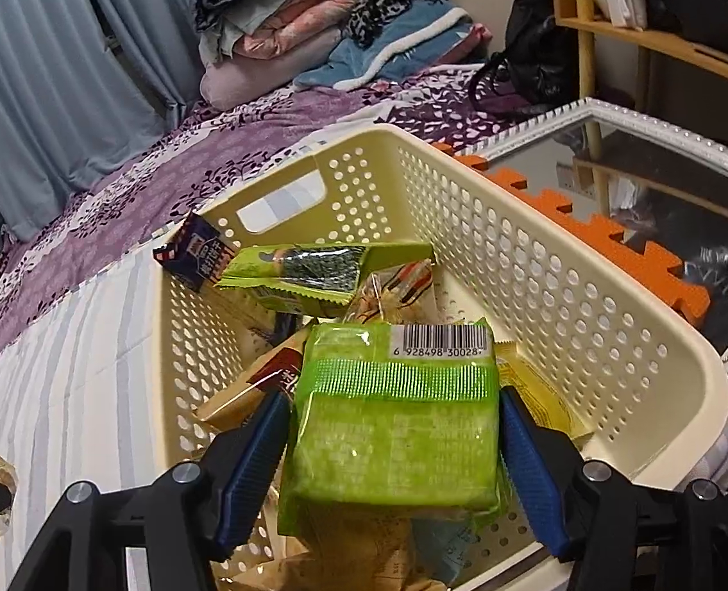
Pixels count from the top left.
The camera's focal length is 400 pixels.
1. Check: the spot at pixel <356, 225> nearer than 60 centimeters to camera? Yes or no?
yes
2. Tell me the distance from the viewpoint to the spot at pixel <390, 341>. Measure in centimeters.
approx. 11.6 centimeters
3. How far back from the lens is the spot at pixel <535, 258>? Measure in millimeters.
approx. 169 millimeters
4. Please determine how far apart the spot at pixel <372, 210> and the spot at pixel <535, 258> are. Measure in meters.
approx. 0.175 meters
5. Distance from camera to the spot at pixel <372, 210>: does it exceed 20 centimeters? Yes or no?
yes
